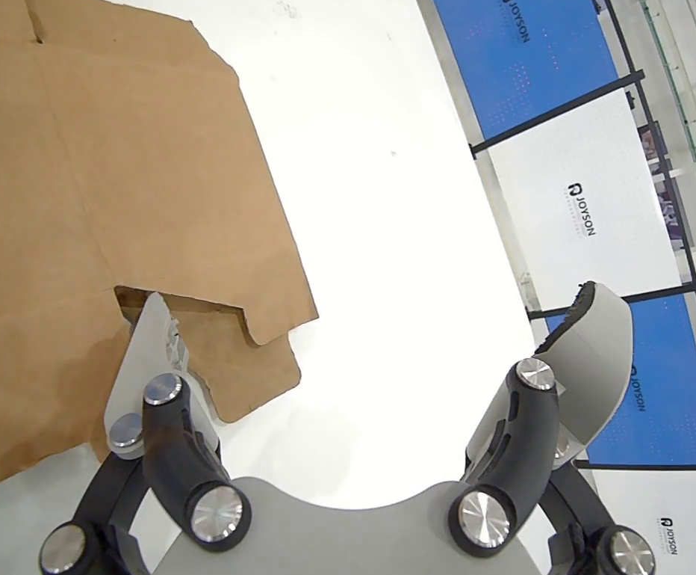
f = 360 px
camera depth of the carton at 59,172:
117 mm
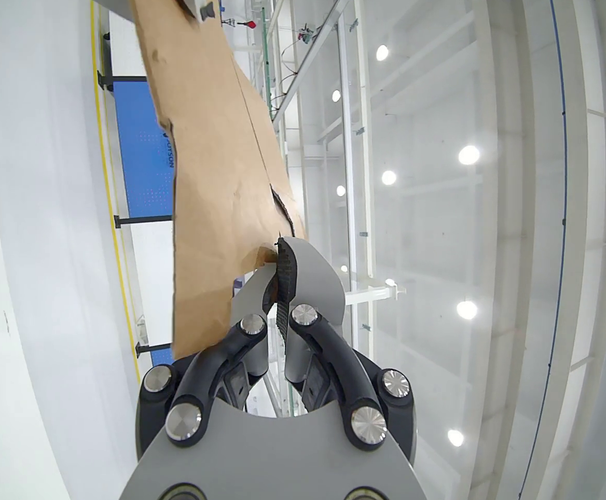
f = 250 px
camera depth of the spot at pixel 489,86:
2678 mm
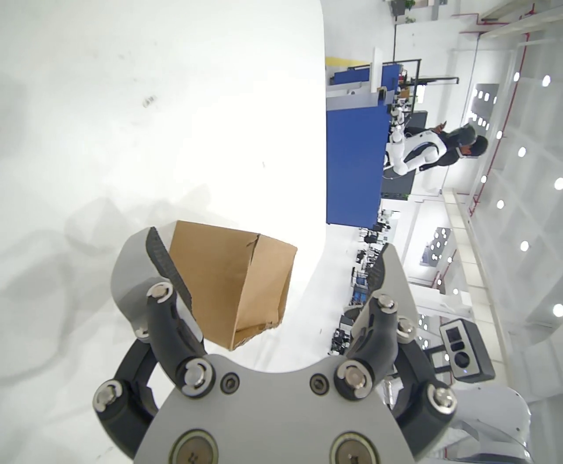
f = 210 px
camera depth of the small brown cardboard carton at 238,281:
144 mm
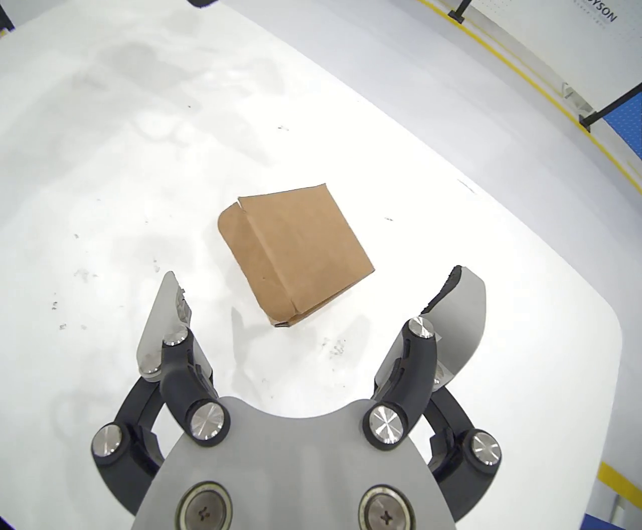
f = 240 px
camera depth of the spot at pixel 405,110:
1295 mm
